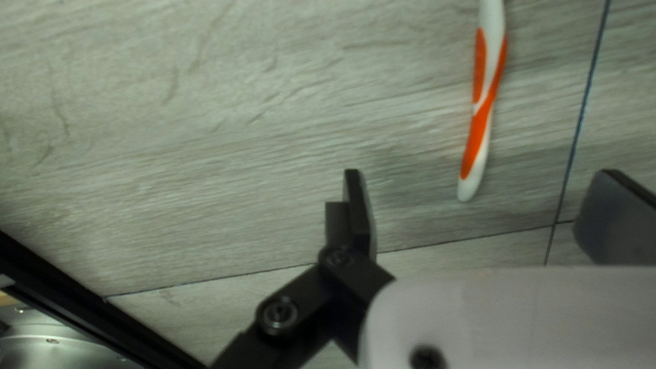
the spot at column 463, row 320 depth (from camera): 0.074 meters.
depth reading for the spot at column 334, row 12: 0.131 meters.
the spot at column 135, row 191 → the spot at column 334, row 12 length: 0.135 meters.
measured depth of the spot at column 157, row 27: 0.133 meters.
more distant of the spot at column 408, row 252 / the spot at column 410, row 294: The spot at column 408, row 252.
